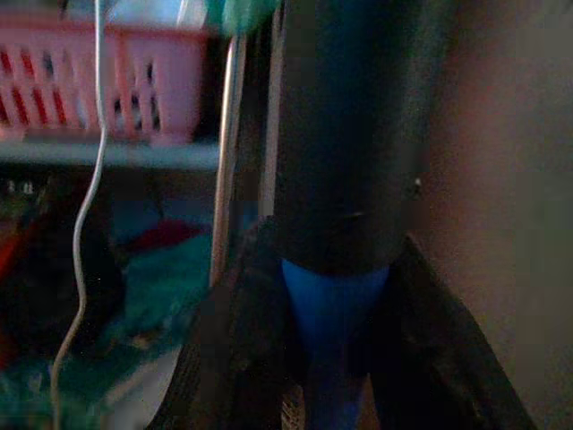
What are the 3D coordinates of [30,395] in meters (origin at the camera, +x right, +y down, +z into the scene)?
(-0.339, 0.242, 0.474)

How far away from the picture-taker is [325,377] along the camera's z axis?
7.1 centimetres

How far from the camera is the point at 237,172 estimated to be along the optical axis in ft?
1.46

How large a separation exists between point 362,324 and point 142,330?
1.911 ft

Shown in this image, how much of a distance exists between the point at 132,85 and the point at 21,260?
30.3cm

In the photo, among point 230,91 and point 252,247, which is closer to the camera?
point 252,247

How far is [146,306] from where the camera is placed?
0.57 m

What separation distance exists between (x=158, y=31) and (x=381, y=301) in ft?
1.22

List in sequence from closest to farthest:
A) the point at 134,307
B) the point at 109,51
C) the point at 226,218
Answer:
the point at 109,51, the point at 226,218, the point at 134,307

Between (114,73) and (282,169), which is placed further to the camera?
(114,73)

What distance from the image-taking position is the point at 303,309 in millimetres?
64

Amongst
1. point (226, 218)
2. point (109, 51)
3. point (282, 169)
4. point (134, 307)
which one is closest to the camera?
point (282, 169)

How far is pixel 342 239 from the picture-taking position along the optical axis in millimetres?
59

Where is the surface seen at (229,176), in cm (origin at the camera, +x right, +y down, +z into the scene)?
(-7.2, -4.0, 43.5)

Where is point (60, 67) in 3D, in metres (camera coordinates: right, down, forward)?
(-0.226, -0.140, 0.355)

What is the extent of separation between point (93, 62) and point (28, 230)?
0.30 m

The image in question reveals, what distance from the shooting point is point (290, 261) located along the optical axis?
62mm

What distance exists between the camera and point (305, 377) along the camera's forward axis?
7.0cm

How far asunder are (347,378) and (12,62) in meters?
0.43

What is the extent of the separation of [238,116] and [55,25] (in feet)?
0.61

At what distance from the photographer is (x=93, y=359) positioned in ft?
1.68

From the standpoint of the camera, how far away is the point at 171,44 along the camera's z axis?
1.177 feet

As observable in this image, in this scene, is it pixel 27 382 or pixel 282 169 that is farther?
pixel 27 382
